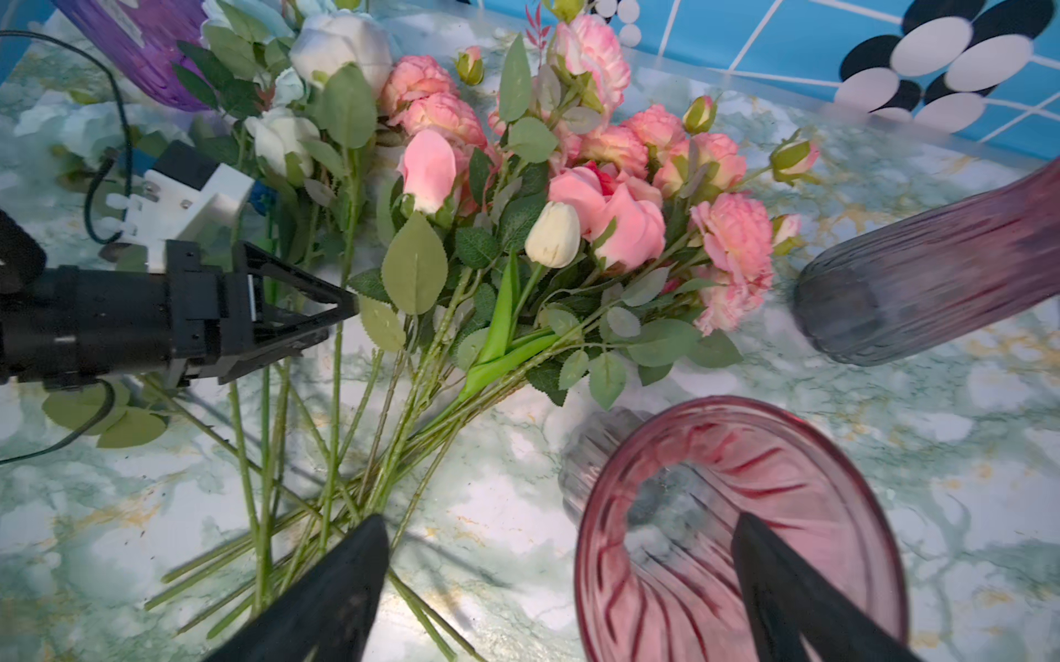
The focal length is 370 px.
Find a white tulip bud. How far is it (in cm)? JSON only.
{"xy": [554, 240], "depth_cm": 26.2}
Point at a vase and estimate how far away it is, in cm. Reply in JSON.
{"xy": [962, 265], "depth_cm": 22.5}
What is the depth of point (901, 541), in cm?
31.5
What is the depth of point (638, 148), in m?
0.34
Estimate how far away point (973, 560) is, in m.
0.31
